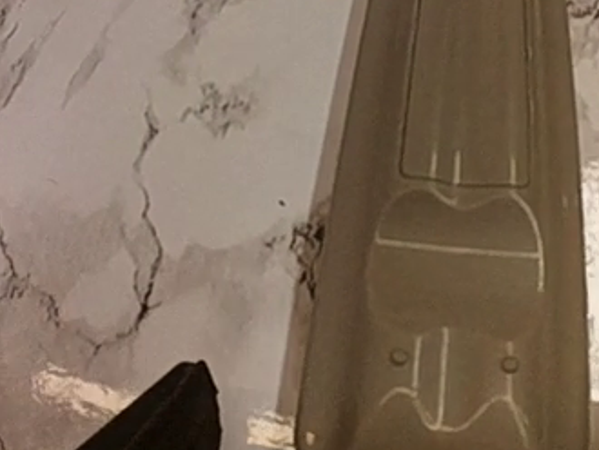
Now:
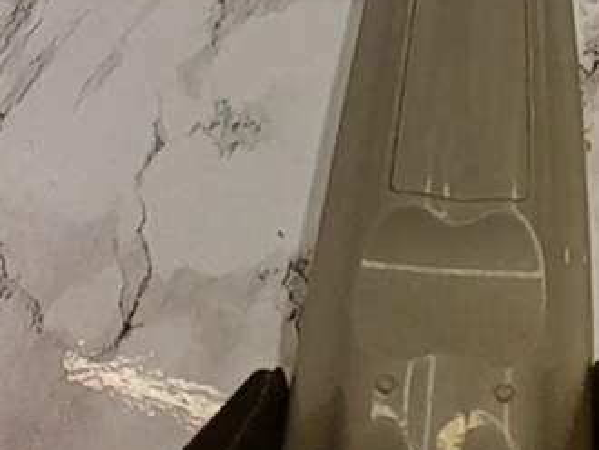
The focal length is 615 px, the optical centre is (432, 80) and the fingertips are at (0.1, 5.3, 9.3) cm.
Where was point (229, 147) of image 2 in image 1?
[222, 128]
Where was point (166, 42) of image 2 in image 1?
[146, 35]
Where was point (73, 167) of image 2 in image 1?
[70, 163]
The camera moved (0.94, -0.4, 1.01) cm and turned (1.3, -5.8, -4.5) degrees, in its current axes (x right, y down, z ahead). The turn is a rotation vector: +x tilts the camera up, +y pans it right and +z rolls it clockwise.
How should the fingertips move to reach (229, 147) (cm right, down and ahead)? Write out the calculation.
Same point in image 1: (222, 128)
Lens distortion: small
Corrected for the turn = (222, 128) rotated by (-1.3, 5.8, 4.5) degrees = (286, 127)
Parallax in x = 286 - 229 = 57 px
Pixels from centre = 286 - 432 = -146 px
Depth = (focal length × move right - pixels from centre × move ahead) / parallax = (615 × 0.94 - (-146) × 1.01) / 57 = (578.1 - (-147.46)) / 57 = 725.56 / 57 = 12.7 cm
Right of the camera ≈ -4.4 cm
Down from the camera ≈ 1.5 cm
Offset = (right, down, depth) - fingertips = (-4.4, 1.5, 12.7) - (0.1, 5.3, 9.3) = (-4.5, -3.8, 3.4) cm
Between the fingers? no
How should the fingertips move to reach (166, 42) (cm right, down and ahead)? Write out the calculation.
Same point in image 1: (146, 35)
Lens distortion: too large to triangulate
Estimated depth ≈ 15.1 cm
Right of the camera ≈ -7.0 cm
Down from the camera ≈ -1.0 cm
Offset = (right, down, depth) - fingertips = (-7.0, -1.0, 15.1) - (0.1, 5.3, 9.3) = (-7.1, -6.3, 5.8) cm
Between the fingers? no
